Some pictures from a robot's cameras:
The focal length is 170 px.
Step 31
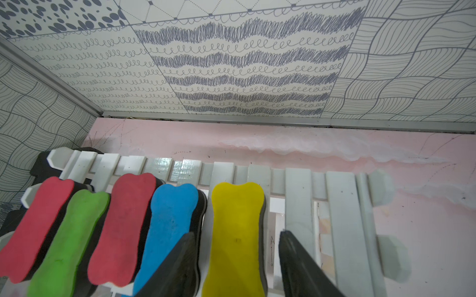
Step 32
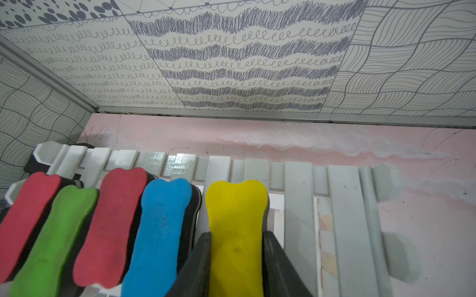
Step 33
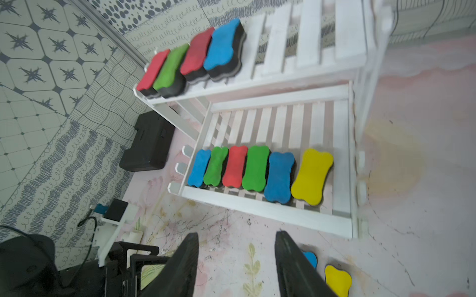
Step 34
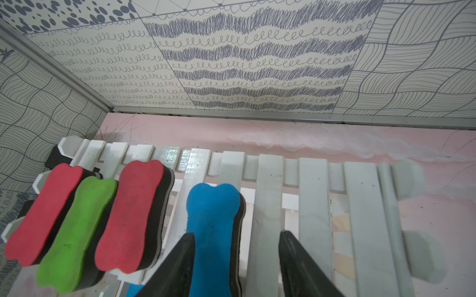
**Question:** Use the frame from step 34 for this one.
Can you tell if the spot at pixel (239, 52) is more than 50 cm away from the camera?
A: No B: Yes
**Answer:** A: No

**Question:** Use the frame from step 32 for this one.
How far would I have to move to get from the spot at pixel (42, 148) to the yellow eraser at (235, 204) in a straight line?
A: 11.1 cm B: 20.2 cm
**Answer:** B: 20.2 cm

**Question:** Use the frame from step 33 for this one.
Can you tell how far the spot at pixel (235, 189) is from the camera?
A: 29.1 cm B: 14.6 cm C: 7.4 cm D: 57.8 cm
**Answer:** A: 29.1 cm

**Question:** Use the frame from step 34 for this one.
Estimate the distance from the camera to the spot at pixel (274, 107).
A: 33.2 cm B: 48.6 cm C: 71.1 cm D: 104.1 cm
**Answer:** B: 48.6 cm

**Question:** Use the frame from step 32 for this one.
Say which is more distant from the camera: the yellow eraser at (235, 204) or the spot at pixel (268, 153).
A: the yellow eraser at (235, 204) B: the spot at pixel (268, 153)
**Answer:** B: the spot at pixel (268, 153)

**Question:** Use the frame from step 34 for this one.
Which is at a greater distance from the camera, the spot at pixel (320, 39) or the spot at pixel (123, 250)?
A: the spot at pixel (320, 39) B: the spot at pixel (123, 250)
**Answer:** A: the spot at pixel (320, 39)

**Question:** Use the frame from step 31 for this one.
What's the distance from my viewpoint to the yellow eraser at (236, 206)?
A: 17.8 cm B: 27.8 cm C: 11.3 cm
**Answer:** C: 11.3 cm

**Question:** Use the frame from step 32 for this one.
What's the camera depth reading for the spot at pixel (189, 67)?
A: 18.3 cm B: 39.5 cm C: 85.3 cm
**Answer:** B: 39.5 cm

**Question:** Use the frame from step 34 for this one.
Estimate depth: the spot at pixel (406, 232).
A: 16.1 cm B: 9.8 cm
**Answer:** B: 9.8 cm

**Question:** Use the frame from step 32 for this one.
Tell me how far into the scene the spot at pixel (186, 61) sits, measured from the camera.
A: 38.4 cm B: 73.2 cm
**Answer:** A: 38.4 cm

